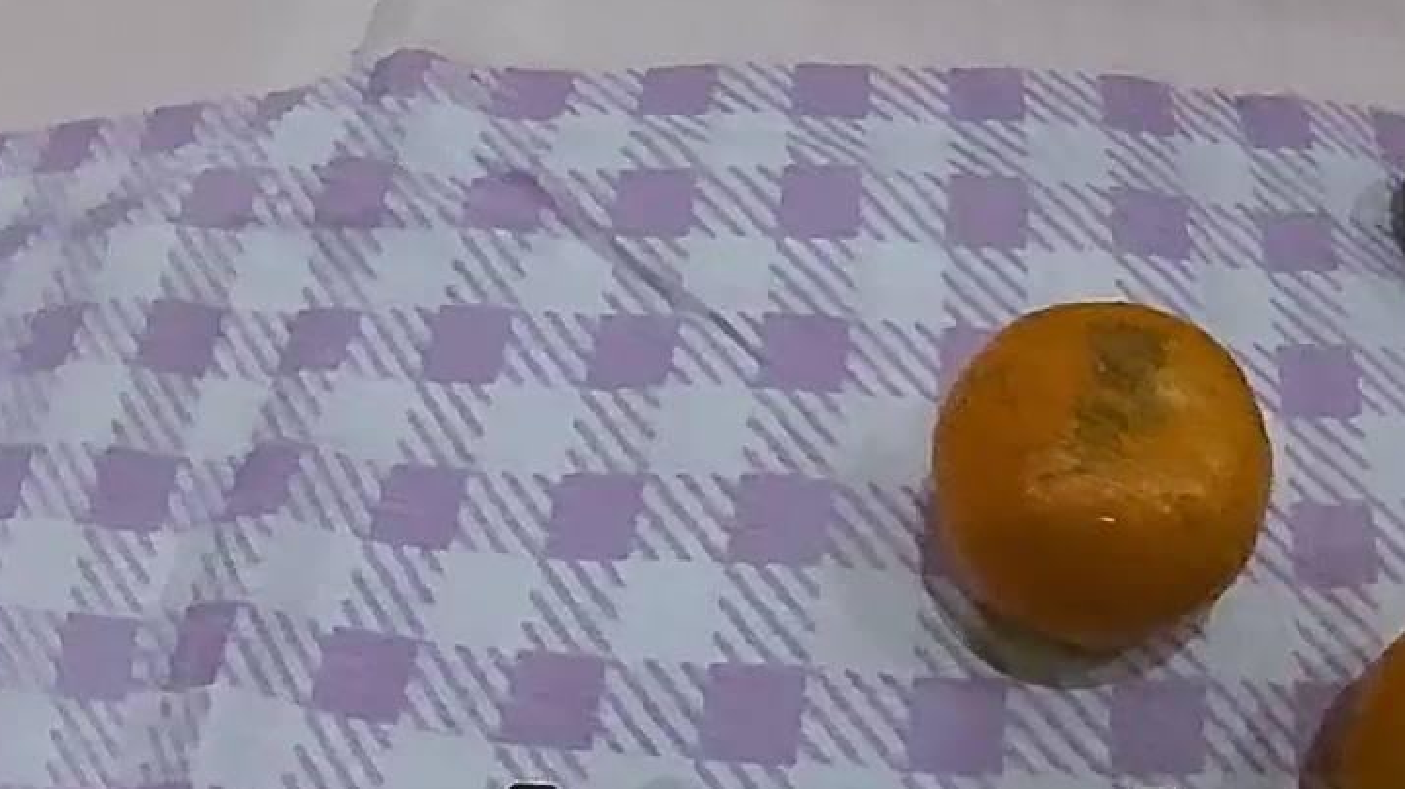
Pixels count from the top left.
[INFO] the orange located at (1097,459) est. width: 41 mm
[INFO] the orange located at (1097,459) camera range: 130 mm
